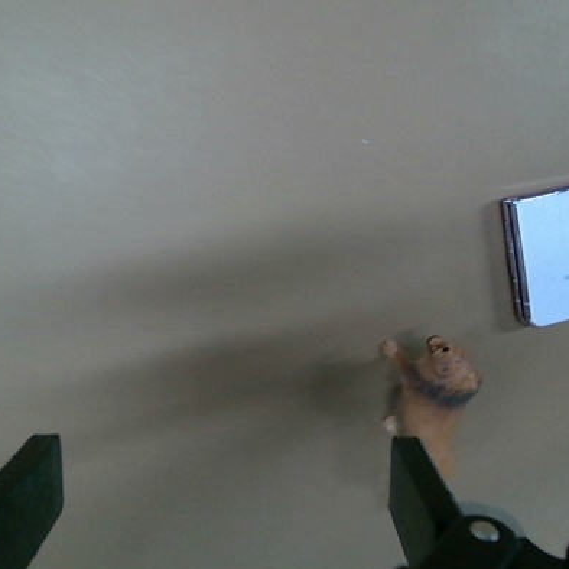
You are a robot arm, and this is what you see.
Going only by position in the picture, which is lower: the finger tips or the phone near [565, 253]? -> The finger tips are lower in the picture.
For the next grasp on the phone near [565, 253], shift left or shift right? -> Right, no doubt.
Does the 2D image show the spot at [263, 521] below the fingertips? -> Yes.
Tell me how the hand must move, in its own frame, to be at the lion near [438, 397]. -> It's 4.1 inches right, 1.4 inches down and 5.3 inches forward in the gripper's frame.
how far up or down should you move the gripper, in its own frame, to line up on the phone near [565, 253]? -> Estimate: 1.4 inches up.
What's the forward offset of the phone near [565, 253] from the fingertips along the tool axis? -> 7.8 inches forward.
